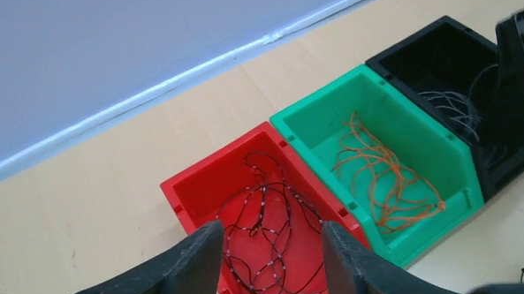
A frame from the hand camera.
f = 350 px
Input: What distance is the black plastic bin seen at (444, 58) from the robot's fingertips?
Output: roughly 0.364 meters
